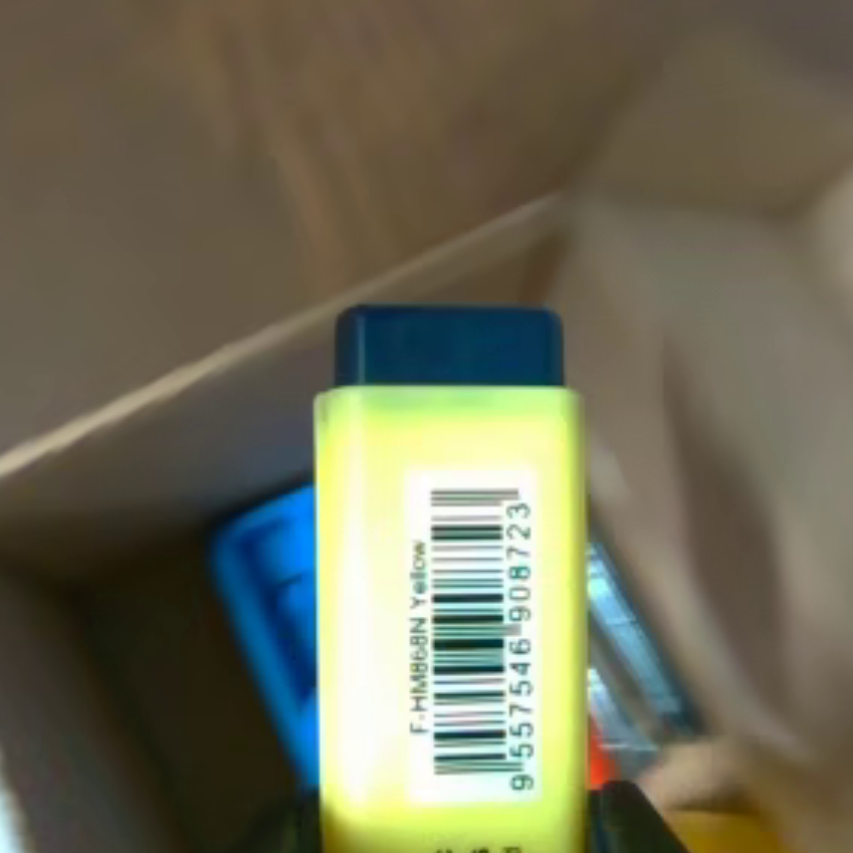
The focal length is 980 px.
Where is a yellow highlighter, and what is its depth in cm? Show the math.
Position in the image: (447, 414)
Opposite edges: (321, 678), (583, 678)
Apparent size = 583 - 321 = 262 px
Physical size ≈ 2.3 cm
Depth = focal length · physical size / apparent size = 980 · 2.3 / 262 = 8.6 cm
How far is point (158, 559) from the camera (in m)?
0.26
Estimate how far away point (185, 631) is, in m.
0.26
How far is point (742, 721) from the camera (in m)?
0.26
